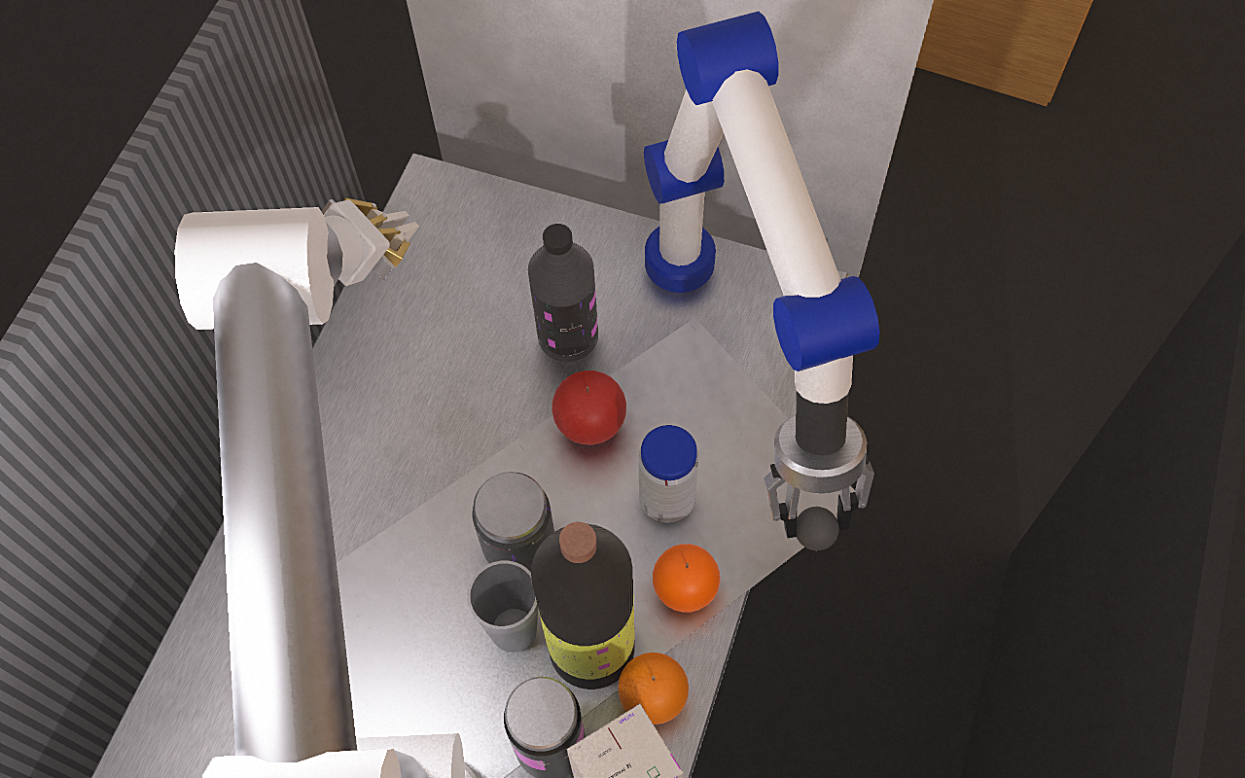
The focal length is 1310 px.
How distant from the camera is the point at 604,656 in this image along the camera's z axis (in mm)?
1221

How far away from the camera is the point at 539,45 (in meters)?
1.49

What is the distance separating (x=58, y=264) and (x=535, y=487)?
1.606ft

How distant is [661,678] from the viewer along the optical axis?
4.124ft

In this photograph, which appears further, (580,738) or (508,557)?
(508,557)

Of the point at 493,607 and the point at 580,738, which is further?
the point at 493,607

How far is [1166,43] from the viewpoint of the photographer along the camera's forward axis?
100.99 inches

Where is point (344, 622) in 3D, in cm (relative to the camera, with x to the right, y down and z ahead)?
(-28.7, 24.2, 135.3)

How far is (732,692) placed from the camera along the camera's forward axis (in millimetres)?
1995

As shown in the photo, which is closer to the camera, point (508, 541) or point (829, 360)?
point (829, 360)

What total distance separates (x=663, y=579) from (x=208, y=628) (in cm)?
47.5

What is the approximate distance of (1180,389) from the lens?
1.33 meters

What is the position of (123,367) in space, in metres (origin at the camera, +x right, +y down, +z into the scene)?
(-0.506, -0.022, 1.323)

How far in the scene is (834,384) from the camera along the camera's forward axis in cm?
110.0

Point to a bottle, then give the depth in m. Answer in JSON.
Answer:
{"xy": [563, 296], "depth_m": 1.363}

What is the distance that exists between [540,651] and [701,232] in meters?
0.50

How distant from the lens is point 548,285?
135.8 cm

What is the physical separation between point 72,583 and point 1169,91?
2136mm
